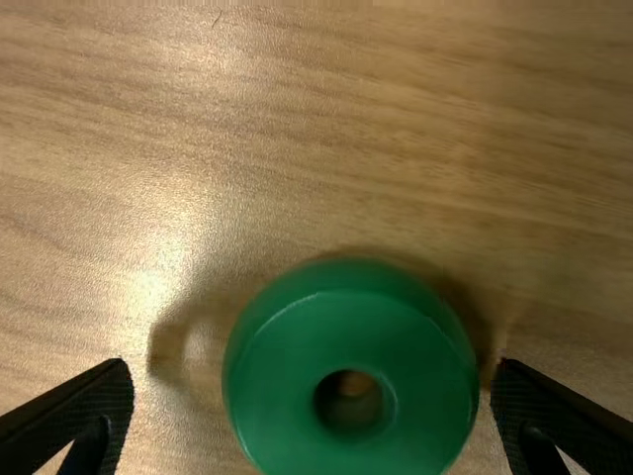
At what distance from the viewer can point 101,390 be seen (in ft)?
0.25

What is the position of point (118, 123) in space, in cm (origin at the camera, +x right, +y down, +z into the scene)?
(-4.6, -2.8, 9.2)

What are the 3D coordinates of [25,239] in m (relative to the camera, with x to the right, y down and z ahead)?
(-0.074, 0.000, 0.098)

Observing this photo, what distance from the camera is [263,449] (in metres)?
0.08

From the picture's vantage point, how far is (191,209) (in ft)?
0.31

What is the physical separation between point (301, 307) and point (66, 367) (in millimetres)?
73

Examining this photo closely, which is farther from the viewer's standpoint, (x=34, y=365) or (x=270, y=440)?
(x=34, y=365)

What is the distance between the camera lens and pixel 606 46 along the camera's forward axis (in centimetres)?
8.2

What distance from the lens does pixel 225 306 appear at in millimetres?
97

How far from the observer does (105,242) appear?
9.7 centimetres

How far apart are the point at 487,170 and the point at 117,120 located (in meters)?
0.09

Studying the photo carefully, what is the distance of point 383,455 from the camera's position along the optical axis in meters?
0.08

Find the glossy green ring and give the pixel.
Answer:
(278, 397)

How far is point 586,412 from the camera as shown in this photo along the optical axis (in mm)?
64

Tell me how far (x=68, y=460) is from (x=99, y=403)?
0.01m
